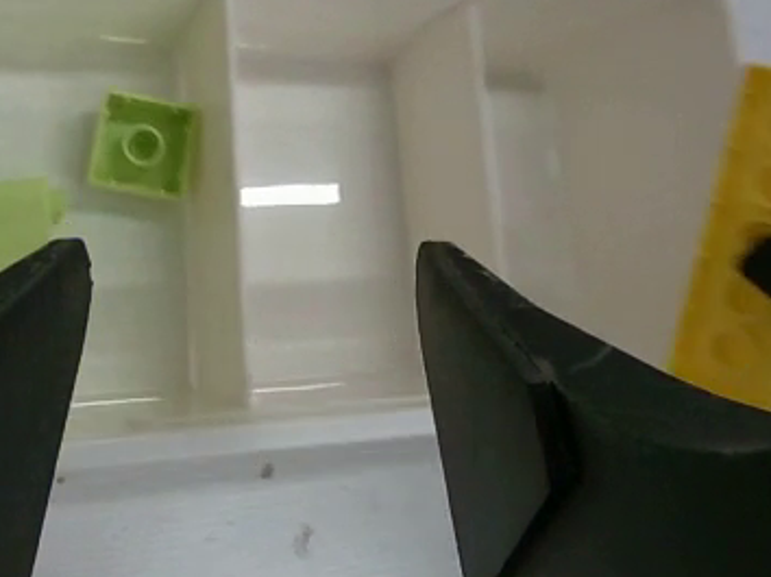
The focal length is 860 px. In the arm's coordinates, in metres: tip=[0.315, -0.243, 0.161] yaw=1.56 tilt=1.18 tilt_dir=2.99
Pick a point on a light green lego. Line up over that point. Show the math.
Light green lego: pixel (22, 210)
Spot straight below the gripper: (133, 329)
Error right in the image ≈ -0.039 m
Error up in the image ≈ 0.032 m
Image right, in the arm's axes = (cos(yaw), sin(yaw)) = (cos(1.56), sin(1.56)) = (0.011, 1.000)
Image up, in the arm's axes = (-sin(yaw), cos(yaw)) = (-1.000, 0.011)
Move = error right × image right + error up × image up = -0.039 × (0.011, 1.000) + 0.032 × (-1.000, 0.011) = (-0.032, -0.039) m
Target = tip + move = (0.315, -0.243) + (-0.032, -0.039) = (0.283, -0.282) m
Length of the move = √((-0.032)² + (-0.039)²) = 0.050 m
Already lined up (within 0.02 m)? 0.050 ≥ 0.02, so no
